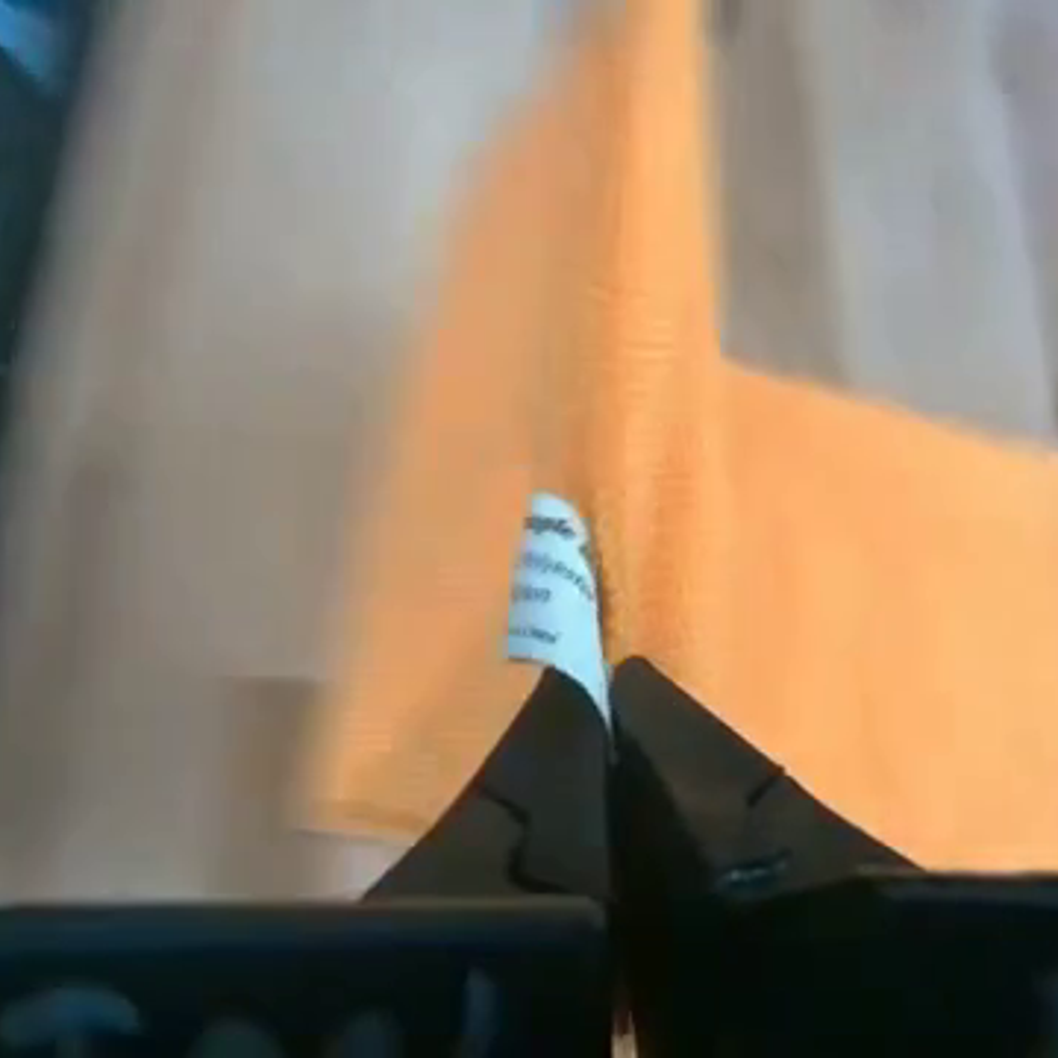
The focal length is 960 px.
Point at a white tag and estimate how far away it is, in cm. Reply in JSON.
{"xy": [553, 636], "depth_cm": 10.5}
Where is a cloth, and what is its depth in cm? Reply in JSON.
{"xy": [880, 574], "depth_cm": 29.3}
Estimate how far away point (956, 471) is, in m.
0.316
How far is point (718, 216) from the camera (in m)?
0.325
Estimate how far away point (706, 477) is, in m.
0.285
